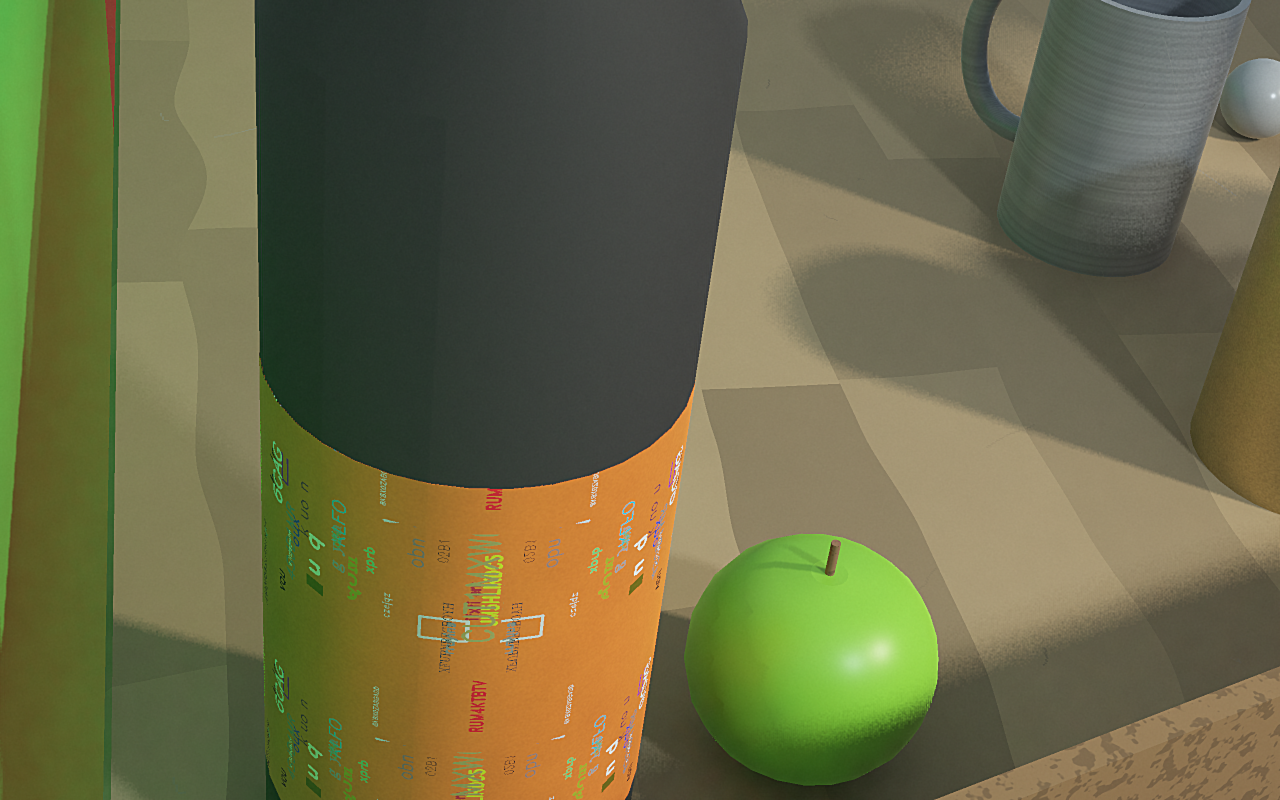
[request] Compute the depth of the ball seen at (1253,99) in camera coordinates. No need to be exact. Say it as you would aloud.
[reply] eighty-one centimetres
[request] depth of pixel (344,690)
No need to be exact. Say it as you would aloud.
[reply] forty-one centimetres
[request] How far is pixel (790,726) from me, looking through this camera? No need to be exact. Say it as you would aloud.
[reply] forty-nine centimetres
